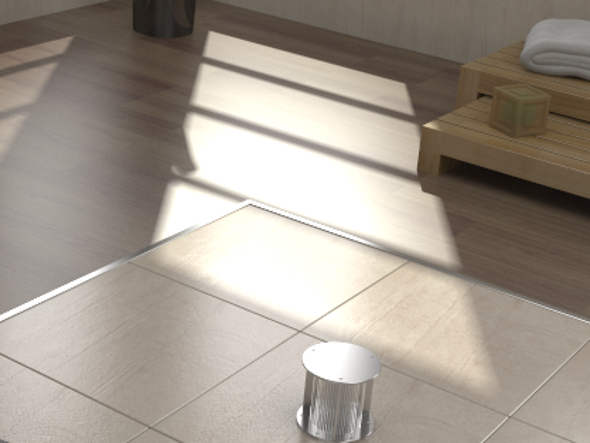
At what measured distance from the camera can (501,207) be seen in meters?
3.49

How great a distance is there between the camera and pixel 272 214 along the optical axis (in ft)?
10.9

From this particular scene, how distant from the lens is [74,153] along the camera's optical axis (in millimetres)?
3585

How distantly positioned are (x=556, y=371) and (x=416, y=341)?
30 centimetres

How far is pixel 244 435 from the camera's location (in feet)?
7.72

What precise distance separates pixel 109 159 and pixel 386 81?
51.5 inches

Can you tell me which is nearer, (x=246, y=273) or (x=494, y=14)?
(x=246, y=273)

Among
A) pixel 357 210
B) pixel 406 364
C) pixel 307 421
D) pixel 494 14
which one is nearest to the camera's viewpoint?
pixel 307 421

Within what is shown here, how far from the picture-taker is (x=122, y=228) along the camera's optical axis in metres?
3.14

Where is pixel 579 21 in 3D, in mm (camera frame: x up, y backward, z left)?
(673, -4219, -959)

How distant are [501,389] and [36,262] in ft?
3.64

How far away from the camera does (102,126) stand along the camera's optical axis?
12.5ft

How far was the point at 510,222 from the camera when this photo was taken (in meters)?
3.40

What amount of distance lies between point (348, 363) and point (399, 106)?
2.00 meters

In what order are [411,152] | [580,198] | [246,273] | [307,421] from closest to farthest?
[307,421] < [246,273] < [580,198] < [411,152]

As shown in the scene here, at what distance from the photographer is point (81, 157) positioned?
356 cm

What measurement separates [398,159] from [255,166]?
45cm

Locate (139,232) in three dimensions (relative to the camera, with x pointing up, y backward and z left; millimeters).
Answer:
(-28, -3130, 389)

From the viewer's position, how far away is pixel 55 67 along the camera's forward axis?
432 cm

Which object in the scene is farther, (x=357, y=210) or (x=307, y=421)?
(x=357, y=210)

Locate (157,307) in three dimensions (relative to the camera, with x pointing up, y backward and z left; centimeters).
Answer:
(-19, -278, 30)

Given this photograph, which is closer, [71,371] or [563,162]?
[71,371]

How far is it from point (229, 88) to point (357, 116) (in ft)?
1.54
